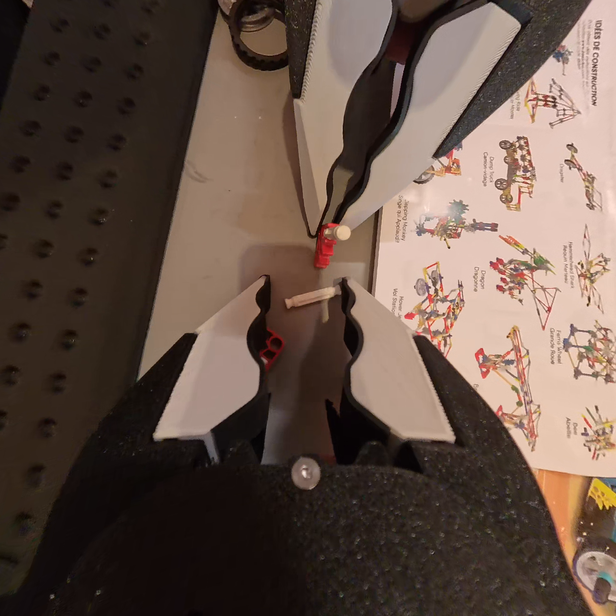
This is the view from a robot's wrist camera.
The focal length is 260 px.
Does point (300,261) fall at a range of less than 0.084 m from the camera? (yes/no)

no

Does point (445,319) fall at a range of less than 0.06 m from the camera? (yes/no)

no

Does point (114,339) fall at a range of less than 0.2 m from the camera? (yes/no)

yes

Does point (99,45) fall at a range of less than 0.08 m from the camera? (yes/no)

no

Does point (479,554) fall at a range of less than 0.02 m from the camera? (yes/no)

no

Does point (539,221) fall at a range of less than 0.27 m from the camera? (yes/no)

yes

